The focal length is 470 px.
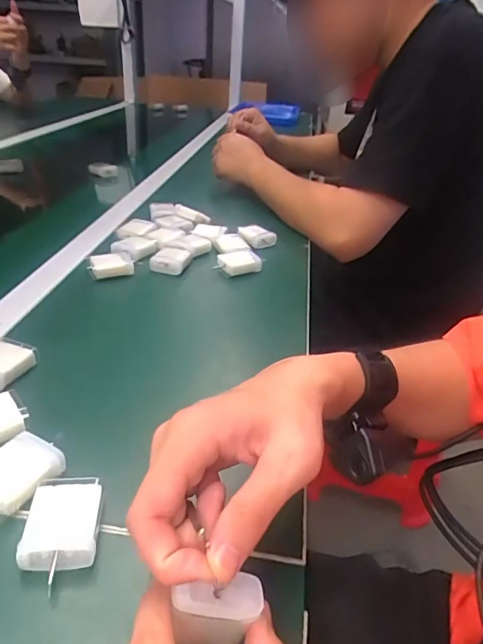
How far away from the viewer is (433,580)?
1.386ft

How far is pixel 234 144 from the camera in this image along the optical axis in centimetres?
88.3

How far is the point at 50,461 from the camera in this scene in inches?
12.33

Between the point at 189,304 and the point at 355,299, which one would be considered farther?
the point at 355,299

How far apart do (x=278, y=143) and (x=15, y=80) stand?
1.409m

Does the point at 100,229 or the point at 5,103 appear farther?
the point at 5,103

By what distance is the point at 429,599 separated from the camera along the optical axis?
404 millimetres

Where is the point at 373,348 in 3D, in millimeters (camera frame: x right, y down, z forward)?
(243, 48, 860)

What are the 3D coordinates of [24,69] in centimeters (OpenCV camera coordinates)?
(-85.6, -99.7, 185.2)

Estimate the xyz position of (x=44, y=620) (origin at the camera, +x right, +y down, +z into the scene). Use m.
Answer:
(-0.106, 0.161, 0.252)

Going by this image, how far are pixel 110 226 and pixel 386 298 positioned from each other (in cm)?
48.2

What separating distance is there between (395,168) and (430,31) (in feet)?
0.709

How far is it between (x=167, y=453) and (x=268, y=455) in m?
0.048

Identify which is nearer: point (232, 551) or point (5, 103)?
point (232, 551)

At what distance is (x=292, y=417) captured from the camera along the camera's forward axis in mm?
242

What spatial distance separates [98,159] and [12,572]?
1839mm

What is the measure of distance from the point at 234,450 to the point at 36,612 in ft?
0.476

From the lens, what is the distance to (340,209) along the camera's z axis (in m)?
0.705

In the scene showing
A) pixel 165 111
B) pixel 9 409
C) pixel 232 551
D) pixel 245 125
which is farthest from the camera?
pixel 165 111

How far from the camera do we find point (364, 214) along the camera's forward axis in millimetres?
678

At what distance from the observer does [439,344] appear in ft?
1.350

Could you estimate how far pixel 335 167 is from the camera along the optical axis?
116.9 cm

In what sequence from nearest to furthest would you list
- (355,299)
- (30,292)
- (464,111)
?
1. (30,292)
2. (464,111)
3. (355,299)
